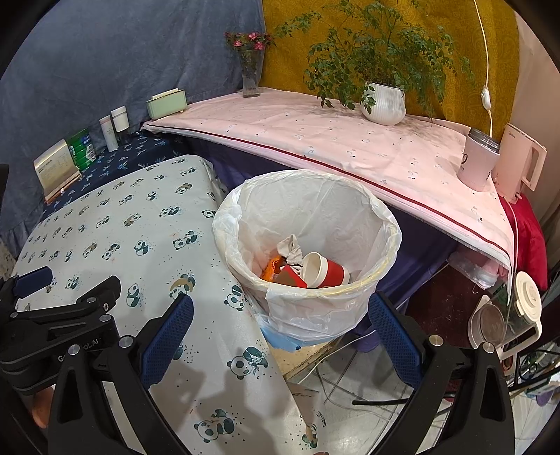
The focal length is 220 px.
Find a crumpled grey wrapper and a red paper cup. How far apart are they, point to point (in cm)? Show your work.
Crumpled grey wrapper: pixel (290, 246), depth: about 41.0 cm
Red paper cup: pixel (325, 271), depth: about 37.5 cm
Offset in the image plane: about 7.4 cm
Depth offset = 41.0 - 37.5 = 3.5 cm
Total distance = sqrt(offset in the image plane^2 + depth offset^2) = sqrt(7.4^2 + 3.5^2) = 8.2 cm
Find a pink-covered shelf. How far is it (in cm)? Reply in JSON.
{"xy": [333, 139], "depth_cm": 44.9}
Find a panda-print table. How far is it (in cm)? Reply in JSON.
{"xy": [122, 224], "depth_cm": 31.2}
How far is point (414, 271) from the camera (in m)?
0.529
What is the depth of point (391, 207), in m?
0.321
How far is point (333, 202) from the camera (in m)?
0.387
